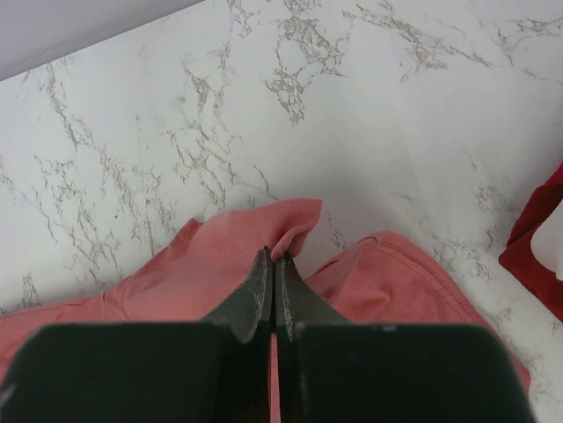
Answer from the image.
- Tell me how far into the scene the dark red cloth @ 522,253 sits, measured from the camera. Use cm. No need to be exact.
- 20 cm.
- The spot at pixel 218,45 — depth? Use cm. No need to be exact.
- 31 cm.
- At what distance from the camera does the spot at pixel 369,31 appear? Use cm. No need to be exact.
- 27 cm.
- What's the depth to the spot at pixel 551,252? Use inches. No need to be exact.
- 7 in.
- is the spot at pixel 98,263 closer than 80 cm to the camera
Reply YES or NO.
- YES.
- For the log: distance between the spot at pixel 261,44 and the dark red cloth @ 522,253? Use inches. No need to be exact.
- 10 in.
